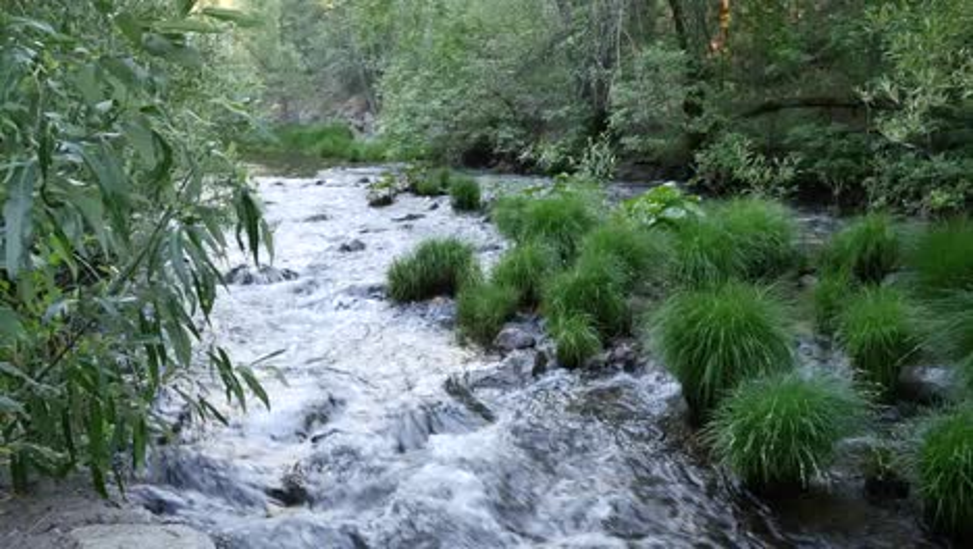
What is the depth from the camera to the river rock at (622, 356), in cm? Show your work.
Edges: (607, 356), (638, 356)
Physical span across the line of sight ≈ 23.4 cm
Span in pixels = 638 - 607 = 31 px
Focal length ≈ 780 px
Distance = focal length × physical span / span in pixels = 780 × 23.4 / 31 = 588.8 cm
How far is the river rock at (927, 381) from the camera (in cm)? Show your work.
Edges: (898, 385), (956, 385)
Physical span across the line of sight ≈ 35.7 cm
Span in pixels = 956 - 898 = 58 px
Distance = focal length × physical span / span in pixels = 780 × 35.7 / 58 = 480.1 cm
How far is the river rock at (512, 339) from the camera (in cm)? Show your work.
Edges: (492, 344), (535, 337)
Physical span across the line of sight ≈ 36.1 cm
Span in pixels = √((535 - 492)² + (344 - 337)²) = 44 px
Distance = focal length × physical span / span in pixels = 780 × 36.1 / 44 = 640.0 cm
